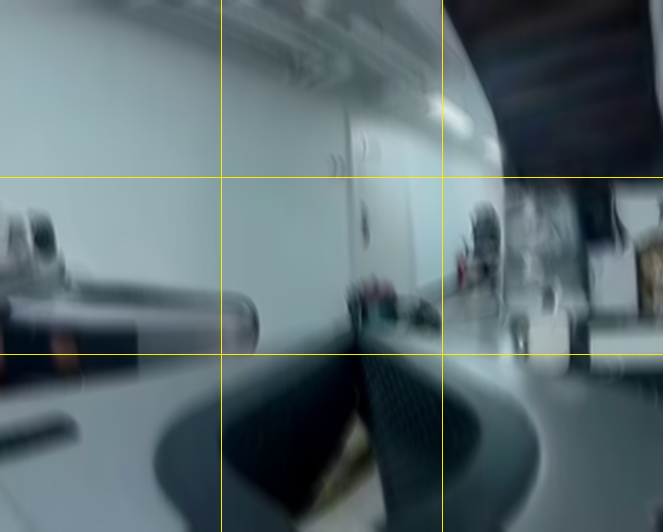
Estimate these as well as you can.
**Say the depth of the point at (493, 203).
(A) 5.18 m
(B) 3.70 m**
(A)

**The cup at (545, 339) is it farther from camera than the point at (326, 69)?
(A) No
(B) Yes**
(A)

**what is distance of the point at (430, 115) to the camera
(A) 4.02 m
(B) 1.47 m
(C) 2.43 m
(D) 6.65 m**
(A)

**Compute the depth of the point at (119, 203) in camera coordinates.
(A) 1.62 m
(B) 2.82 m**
(A)

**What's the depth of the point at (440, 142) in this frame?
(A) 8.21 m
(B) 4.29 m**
(B)

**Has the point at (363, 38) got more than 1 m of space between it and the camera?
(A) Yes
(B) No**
(A)

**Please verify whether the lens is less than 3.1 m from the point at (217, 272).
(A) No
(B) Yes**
(B)

